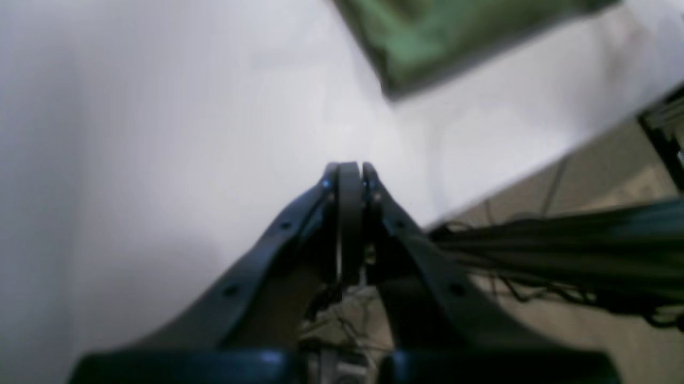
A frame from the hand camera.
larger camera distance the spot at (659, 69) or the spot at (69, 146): The spot at (659, 69).
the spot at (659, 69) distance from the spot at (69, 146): 434 millimeters.
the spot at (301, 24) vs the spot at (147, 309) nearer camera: The spot at (147, 309).
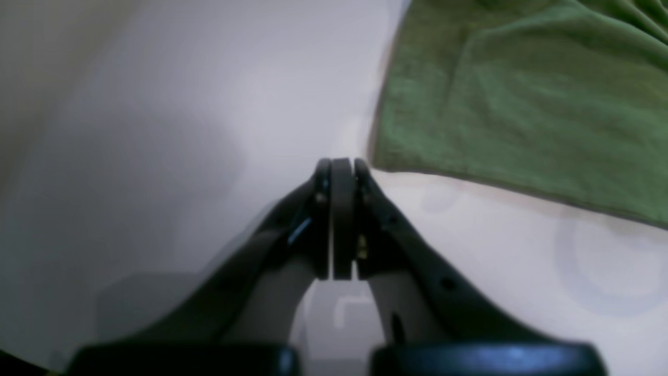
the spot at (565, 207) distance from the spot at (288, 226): 172 millimeters.
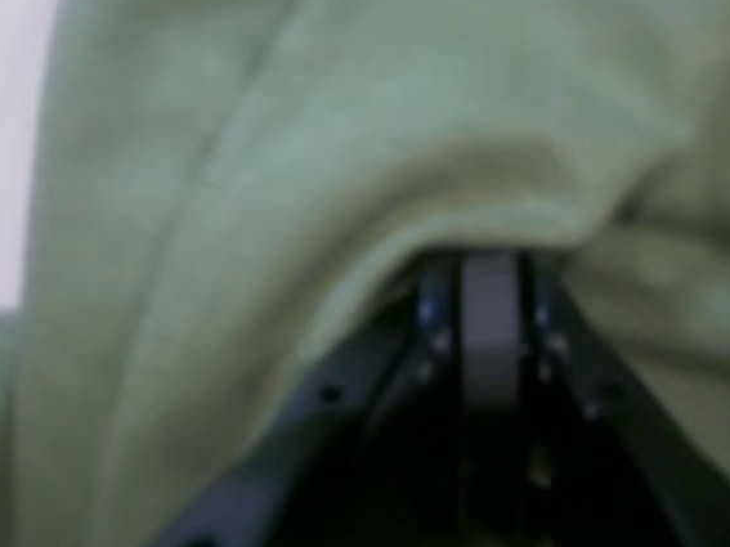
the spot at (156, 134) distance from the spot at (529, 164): 65 millimeters.
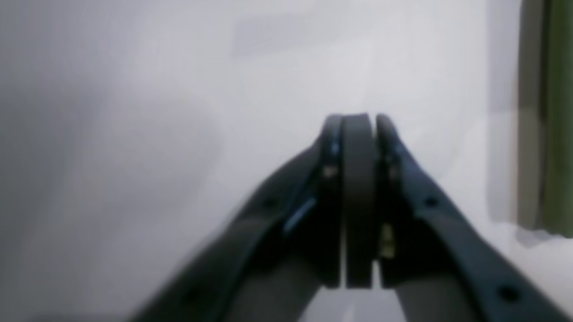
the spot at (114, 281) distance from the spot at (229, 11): 103 millimeters.
